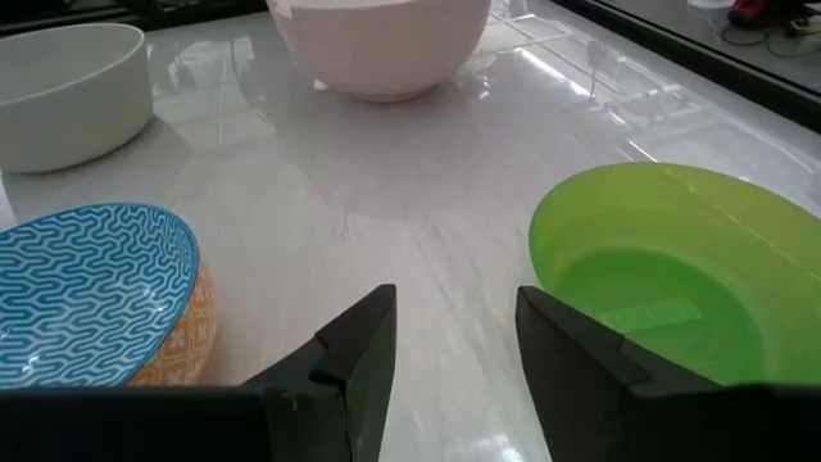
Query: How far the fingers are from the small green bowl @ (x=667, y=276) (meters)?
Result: I'd put it at 0.157 meters.
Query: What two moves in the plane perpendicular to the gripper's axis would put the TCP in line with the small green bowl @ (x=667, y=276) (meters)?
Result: Go 0.120 meters right and 0.039 meters down.
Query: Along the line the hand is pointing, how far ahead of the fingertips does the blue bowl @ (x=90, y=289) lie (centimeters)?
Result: 8.4 centimeters more.
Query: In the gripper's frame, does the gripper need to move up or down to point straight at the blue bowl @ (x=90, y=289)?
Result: It's down in the gripper's frame.
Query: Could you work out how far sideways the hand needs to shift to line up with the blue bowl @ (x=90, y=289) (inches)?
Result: Estimate: 6.6 inches left.
